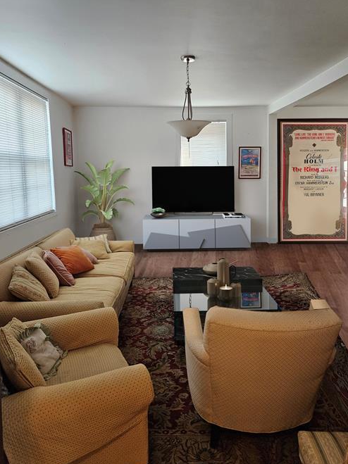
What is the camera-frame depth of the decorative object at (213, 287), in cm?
307.5
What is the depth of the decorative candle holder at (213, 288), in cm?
307.5
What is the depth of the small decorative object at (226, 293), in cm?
295.3
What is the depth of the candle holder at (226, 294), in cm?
295.3
